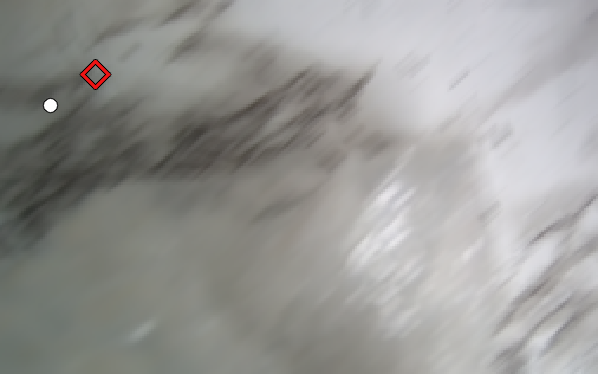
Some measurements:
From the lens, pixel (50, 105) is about 4.4in away.
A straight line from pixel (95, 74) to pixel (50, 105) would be 0.6in long.
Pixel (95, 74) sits 4.5in from the camera.
